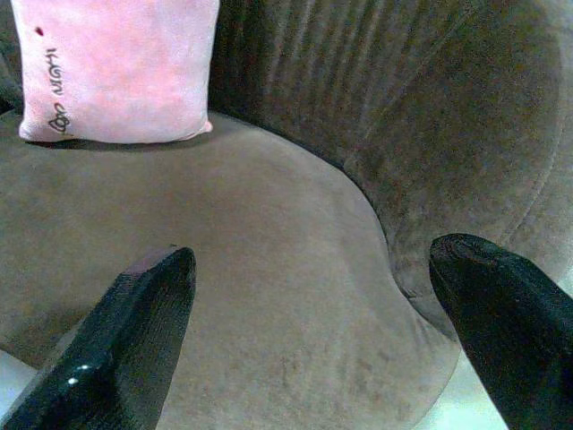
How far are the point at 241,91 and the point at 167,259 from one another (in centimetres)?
59.9

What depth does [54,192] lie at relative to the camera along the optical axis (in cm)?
46.9

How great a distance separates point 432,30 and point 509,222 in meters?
0.287

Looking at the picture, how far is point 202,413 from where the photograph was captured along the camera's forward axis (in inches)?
14.16

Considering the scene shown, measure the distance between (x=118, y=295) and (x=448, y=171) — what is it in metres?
0.440

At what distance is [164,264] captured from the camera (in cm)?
8.1

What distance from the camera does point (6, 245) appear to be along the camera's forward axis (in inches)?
16.49

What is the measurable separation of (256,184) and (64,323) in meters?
0.302

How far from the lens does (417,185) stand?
48.1 centimetres

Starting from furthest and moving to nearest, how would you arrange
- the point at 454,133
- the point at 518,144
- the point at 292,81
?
the point at 292,81
the point at 454,133
the point at 518,144

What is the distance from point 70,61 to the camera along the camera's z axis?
45.9cm

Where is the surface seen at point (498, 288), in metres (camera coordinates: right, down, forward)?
(0.043, 0.016, 0.073)

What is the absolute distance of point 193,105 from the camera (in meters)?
0.557

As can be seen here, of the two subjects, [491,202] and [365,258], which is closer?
[491,202]

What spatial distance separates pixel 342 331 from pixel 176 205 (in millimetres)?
269

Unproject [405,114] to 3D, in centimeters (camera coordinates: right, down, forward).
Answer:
(17.3, -13.8, 51.9)

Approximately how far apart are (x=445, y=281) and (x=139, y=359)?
0.076 m

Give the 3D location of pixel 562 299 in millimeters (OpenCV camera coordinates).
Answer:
(50, 16, 65)

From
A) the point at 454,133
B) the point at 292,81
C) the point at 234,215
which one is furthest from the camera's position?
the point at 292,81

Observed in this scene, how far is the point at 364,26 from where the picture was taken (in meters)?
0.529

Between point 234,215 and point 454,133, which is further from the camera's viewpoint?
point 234,215

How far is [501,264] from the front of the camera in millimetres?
75

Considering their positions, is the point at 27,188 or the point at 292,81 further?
the point at 292,81
